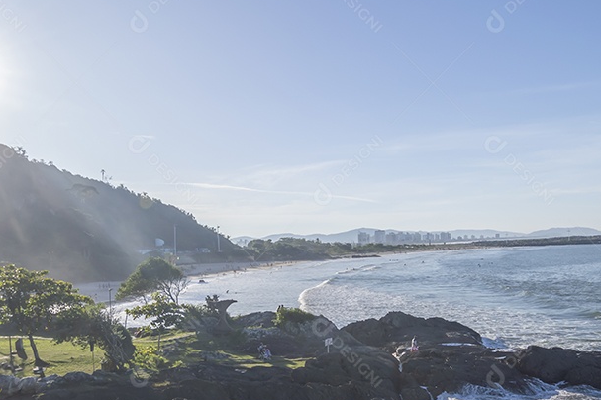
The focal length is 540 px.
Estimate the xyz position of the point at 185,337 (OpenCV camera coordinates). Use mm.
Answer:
(-6715, 8053, 30127)

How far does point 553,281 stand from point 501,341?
50289 millimetres

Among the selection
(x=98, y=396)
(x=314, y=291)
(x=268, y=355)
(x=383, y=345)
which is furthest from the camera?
(x=314, y=291)

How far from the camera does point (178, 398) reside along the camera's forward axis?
19.3m

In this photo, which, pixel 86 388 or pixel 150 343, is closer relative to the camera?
pixel 86 388

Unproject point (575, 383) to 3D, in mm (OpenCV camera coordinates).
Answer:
(12538, 8524, 24912)

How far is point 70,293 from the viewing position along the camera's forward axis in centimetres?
2275

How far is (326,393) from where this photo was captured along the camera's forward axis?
2147cm

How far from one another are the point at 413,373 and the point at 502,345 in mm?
11570

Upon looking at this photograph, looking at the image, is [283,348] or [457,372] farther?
[283,348]

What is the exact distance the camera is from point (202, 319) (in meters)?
32.1

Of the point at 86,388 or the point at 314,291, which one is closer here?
the point at 86,388

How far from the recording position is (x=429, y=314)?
160 feet

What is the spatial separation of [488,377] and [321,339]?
9.82 meters

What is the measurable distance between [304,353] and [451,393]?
8.18 m

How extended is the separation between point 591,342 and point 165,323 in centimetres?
2702

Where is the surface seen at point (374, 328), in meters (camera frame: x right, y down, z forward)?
(4.75, 8.43, 34.56)

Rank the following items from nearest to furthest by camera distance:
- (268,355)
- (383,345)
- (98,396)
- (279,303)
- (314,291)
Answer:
1. (98,396)
2. (268,355)
3. (383,345)
4. (279,303)
5. (314,291)

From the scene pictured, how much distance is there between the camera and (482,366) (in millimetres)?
25328

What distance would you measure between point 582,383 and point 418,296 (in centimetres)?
3927

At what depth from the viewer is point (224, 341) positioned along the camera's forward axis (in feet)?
96.5

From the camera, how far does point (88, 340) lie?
2292cm

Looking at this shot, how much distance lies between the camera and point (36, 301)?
21351 mm
